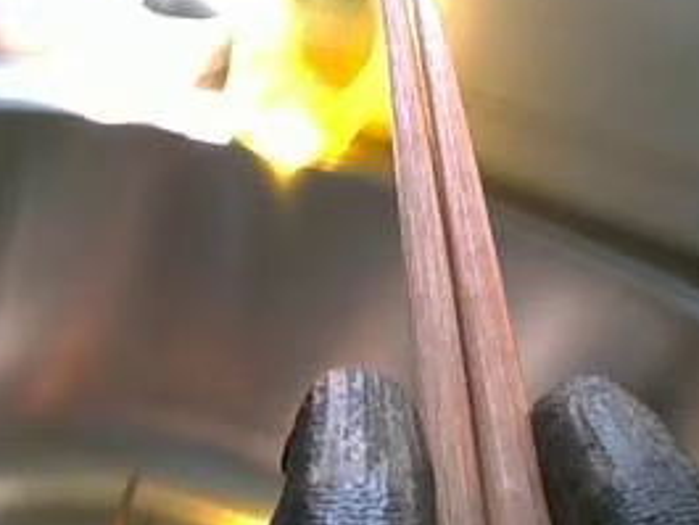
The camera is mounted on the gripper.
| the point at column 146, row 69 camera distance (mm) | 570 |
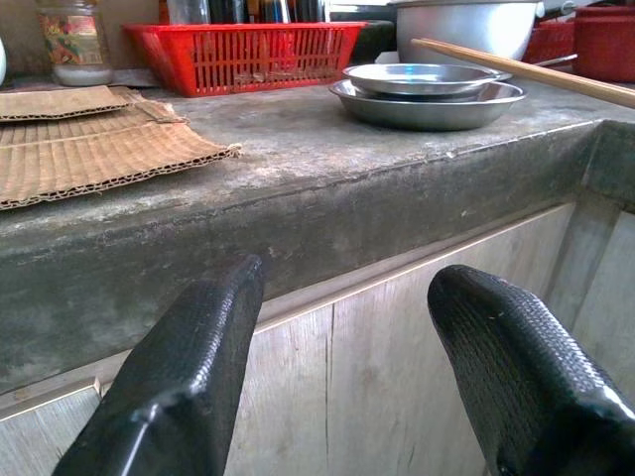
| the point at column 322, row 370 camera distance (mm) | 328 |
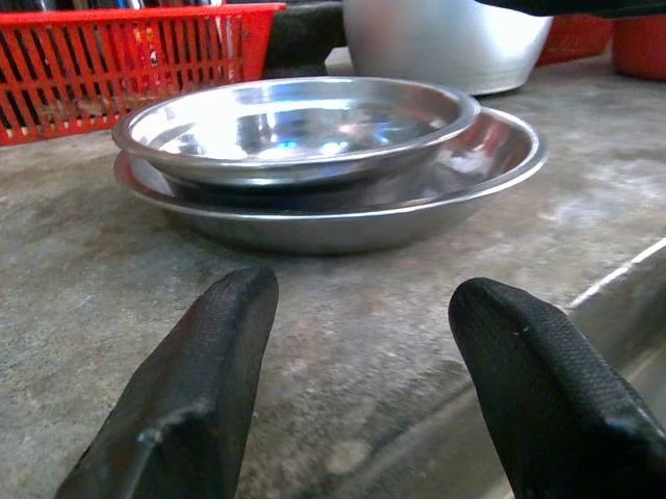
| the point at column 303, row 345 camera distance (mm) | 119 |
